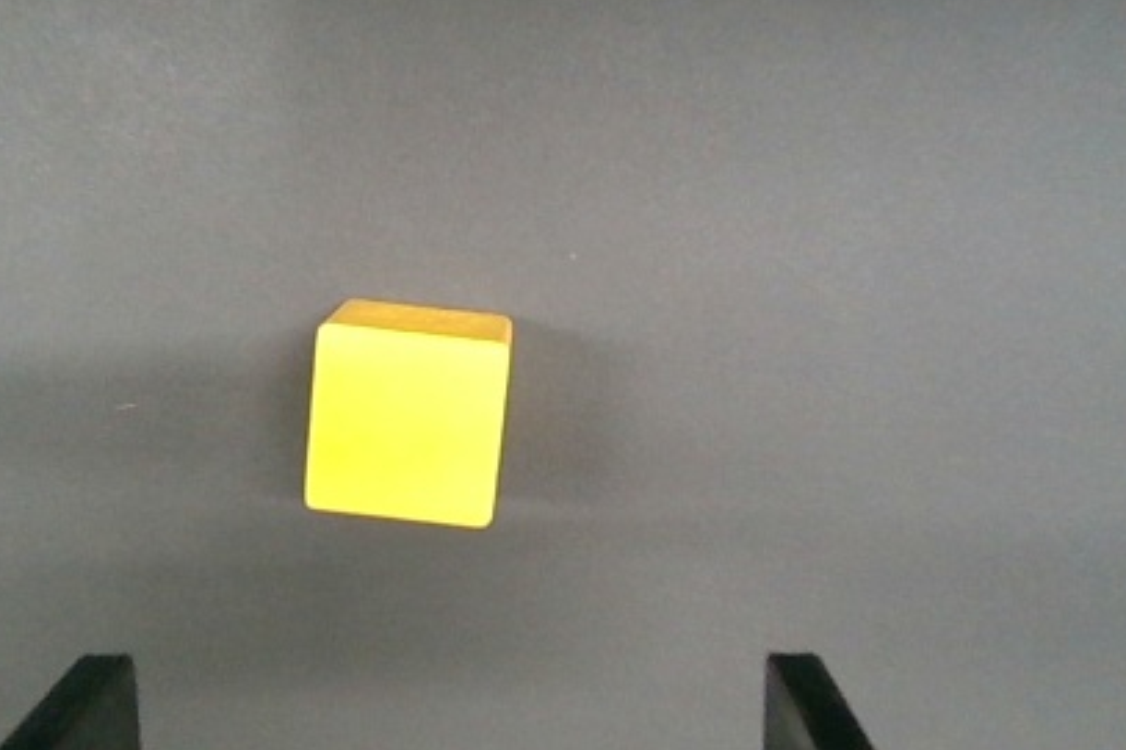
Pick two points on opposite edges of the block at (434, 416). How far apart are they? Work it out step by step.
Physical span ~ 4.9 cm
Opposite edges: (312, 402), (504, 424)
Apparent span = sqrt((504 - 312)**2 + (424 - 402)**2) = 193 px
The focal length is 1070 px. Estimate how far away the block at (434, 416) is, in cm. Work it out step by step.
Depth = focal length * physical span / apparent span = 1070 * 4.9 / 193 = 27.2 cm
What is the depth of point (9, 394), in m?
0.326
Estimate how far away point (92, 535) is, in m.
0.332
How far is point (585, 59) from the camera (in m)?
0.312
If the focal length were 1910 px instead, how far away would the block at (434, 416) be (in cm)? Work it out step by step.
Depth = focal length * physical span / apparent span = 1910 * 4.9 / 193 = 48.5 cm
